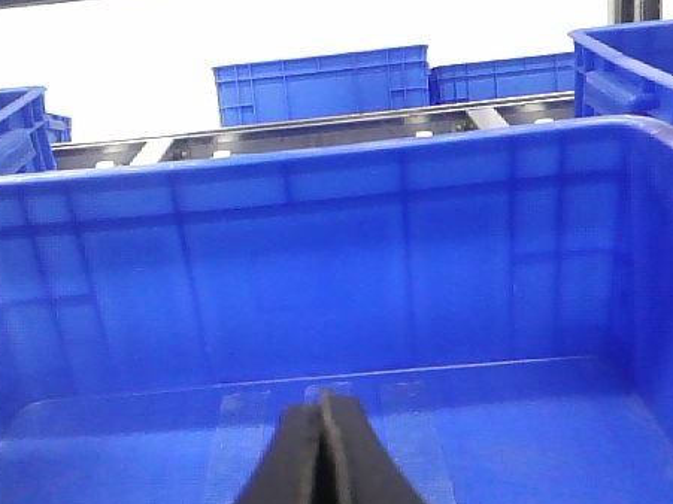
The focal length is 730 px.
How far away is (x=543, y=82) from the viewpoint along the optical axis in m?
1.85

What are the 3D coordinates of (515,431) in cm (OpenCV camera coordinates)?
(10.5, 10.6, 43.9)

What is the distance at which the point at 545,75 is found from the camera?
184.3 centimetres

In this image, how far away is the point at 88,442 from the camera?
46.3 cm

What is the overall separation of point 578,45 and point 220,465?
0.53 m

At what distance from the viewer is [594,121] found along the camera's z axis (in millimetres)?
441

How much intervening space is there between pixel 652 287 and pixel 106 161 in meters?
0.88

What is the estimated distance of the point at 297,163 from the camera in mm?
438

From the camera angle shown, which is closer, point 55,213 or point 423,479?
point 423,479

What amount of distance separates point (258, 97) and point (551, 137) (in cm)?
113.4

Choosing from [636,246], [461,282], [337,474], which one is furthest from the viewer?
[461,282]

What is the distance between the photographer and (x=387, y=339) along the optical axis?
1.607 ft

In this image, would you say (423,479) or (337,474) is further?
(423,479)

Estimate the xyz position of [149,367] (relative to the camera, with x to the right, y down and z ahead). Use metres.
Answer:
(-0.127, 0.079, 0.496)

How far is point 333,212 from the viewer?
0.45m

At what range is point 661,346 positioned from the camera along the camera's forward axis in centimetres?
42.1

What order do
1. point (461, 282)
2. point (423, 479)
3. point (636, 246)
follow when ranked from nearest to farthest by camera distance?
point (423, 479)
point (636, 246)
point (461, 282)

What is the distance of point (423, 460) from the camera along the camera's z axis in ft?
1.40

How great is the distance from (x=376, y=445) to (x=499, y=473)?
1.115ft

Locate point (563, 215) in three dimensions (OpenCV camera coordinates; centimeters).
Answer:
(13.9, -2.2, 45.8)

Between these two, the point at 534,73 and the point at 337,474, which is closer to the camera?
the point at 337,474

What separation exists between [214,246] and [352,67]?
43.76 inches

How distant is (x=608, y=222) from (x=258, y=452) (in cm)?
25.5
